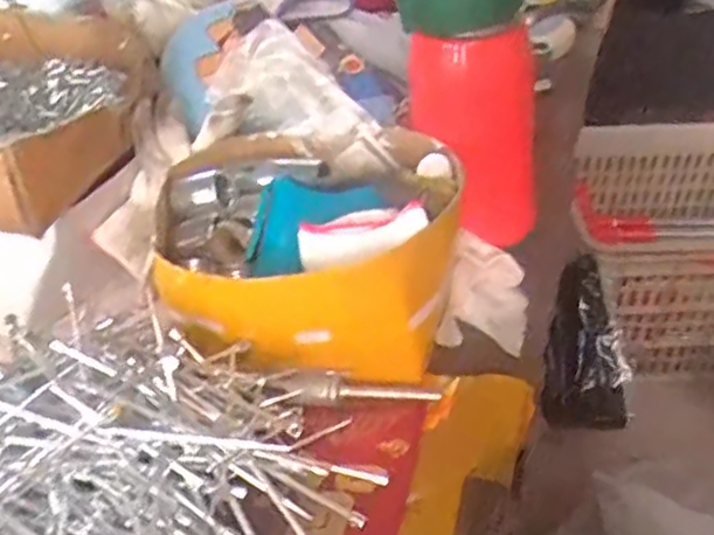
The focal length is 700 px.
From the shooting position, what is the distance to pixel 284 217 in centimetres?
40.0

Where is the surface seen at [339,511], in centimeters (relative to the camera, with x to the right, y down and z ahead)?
(-0.8, 12.0, 34.6)

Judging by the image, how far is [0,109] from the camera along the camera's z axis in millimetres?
515

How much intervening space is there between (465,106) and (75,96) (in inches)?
10.97

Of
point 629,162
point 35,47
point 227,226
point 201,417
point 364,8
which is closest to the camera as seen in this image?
point 201,417

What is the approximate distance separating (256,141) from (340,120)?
0.06 meters

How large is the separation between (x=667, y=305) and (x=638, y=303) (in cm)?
4.3

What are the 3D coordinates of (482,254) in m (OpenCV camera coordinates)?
(0.084, -0.009, 0.464)

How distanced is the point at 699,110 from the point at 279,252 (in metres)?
1.60

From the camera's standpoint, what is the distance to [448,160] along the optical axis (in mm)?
425

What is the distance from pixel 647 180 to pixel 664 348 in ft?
1.18

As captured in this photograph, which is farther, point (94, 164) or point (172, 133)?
point (172, 133)

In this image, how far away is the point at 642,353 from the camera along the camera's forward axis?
109.0 cm

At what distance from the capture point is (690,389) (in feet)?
3.43

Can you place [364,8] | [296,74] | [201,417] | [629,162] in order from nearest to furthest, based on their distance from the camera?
1. [201,417]
2. [296,74]
3. [364,8]
4. [629,162]

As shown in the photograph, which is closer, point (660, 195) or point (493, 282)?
point (493, 282)

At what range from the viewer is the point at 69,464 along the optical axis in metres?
0.34

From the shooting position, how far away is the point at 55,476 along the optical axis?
337mm

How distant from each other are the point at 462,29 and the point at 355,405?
0.23 m

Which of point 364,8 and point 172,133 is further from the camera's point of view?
point 364,8

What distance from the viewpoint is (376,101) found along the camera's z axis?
574 millimetres

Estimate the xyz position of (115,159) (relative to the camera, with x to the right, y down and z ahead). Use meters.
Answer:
(-0.153, -0.069, 0.452)

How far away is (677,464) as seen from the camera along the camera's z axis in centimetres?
98.2
